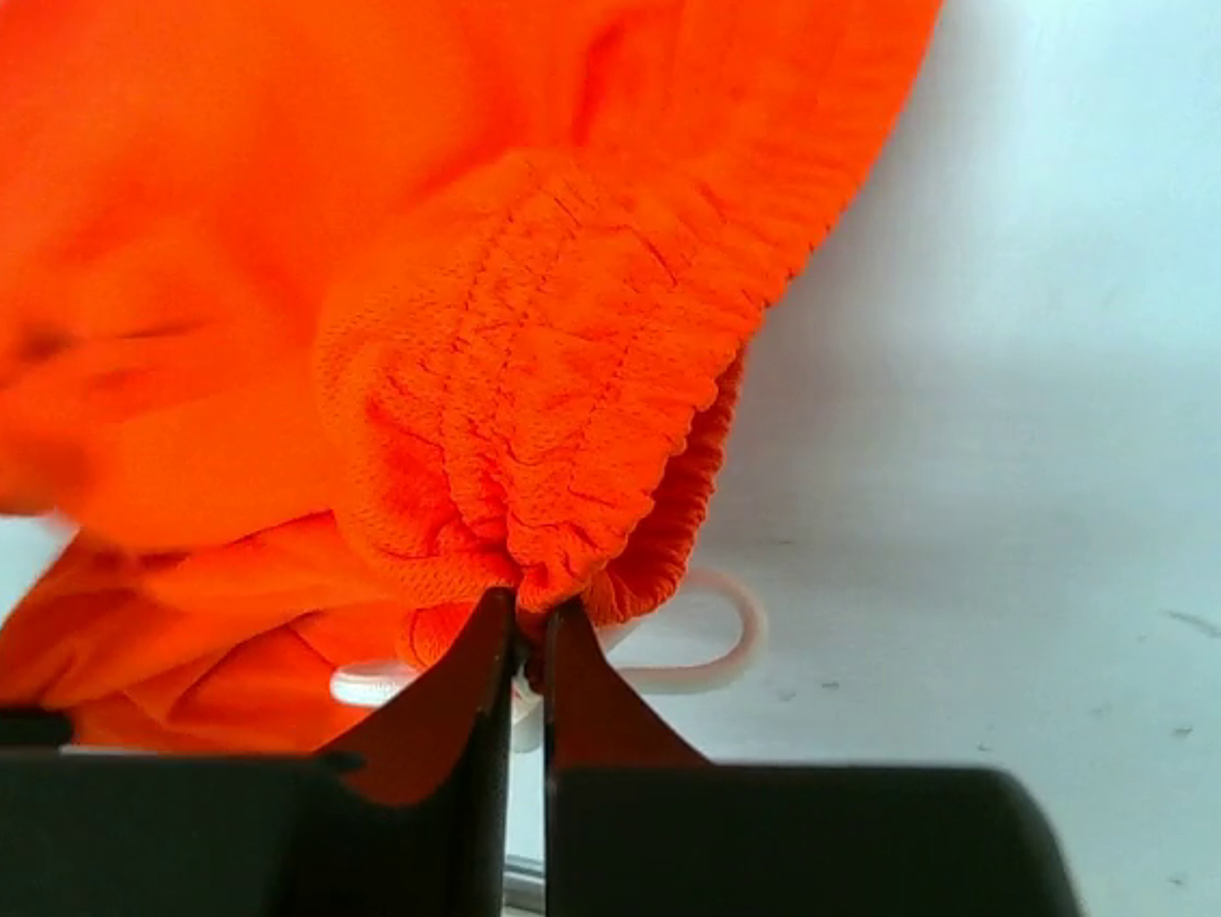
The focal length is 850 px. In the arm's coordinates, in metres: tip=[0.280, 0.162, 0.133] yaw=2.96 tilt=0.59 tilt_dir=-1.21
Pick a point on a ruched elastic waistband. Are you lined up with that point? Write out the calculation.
Ruched elastic waistband: pixel (531, 406)
Spot straight below the gripper: (680, 420)
Offset right in the picture ≈ -0.009 m
Offset up in the picture ≈ 0.028 m
Picture right, in the arm's axes = (cos(yaw), sin(yaw)) = (cos(2.96), sin(2.96)) = (-0.984, 0.181)
Picture up, in the arm's axes = (-sin(yaw), cos(yaw)) = (-0.181, -0.984)
Move = offset right × picture right + offset up × picture up = -0.009 × (-0.984, 0.181) + 0.028 × (-0.181, -0.984) = (0.004, -0.029) m
Target = tip + move = (0.280, 0.162) + (0.004, -0.029) = (0.284, 0.133) m
Distance to move = √(0.004² + (-0.029)²) = 0.029 m
Lined up (within 0.02 m)? 0.029 ≥ 0.02, so no
